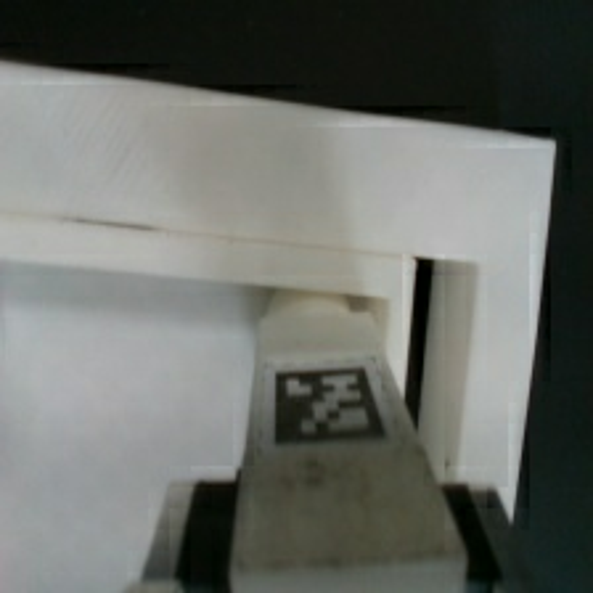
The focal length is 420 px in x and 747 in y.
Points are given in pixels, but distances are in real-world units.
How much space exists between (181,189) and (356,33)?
0.06 metres

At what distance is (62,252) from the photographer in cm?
10.8

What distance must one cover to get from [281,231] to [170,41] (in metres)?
0.05

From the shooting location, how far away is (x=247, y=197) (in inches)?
4.32

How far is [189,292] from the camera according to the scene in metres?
0.14

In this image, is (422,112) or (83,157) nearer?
(83,157)

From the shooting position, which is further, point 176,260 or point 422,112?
point 422,112

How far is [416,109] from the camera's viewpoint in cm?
13.8

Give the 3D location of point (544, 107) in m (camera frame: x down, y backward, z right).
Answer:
(-0.035, -0.142, 0.082)

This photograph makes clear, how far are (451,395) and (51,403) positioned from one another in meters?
0.13

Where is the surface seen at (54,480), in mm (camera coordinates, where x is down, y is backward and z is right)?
(36, -144, -84)

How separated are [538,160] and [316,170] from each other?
6.1 cm

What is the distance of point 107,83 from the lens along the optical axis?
0.335 ft

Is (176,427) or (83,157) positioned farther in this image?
(176,427)

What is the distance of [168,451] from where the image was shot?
14.6cm

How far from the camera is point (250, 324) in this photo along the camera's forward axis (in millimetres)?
142

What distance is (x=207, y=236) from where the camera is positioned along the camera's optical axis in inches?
4.35

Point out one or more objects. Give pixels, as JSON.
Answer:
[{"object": "leg", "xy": [332, 398]}]
